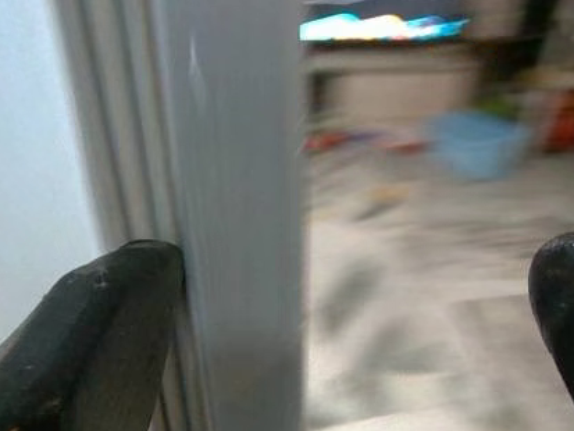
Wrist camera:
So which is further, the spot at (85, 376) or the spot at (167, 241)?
spot at (167, 241)
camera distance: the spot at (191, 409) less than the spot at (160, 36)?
No.
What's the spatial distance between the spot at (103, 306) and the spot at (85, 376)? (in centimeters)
1.1
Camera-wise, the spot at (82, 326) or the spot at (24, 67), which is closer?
spot at (82, 326)
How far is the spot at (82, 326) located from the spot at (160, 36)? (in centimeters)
4.5
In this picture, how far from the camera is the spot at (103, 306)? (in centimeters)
7.3
